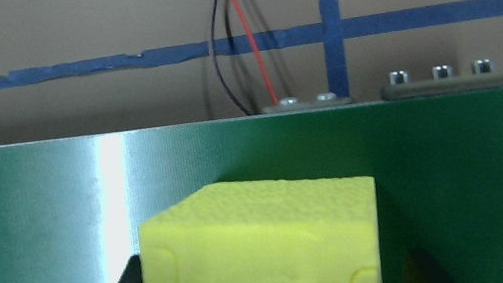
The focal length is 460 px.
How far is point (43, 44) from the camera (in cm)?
27.6
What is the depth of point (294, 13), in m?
0.239
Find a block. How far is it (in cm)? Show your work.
Location: (265, 258)
Edges: (142, 265), (378, 257)
Size in the image = √((378 − 142)² + (265 − 257)²) = 236 px
Real size ≈ 6.2 cm
Depth = focal length × real size ÷ size in the image = 460 × 6.2 ÷ 236 = 12.1 cm
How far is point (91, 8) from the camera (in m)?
0.268
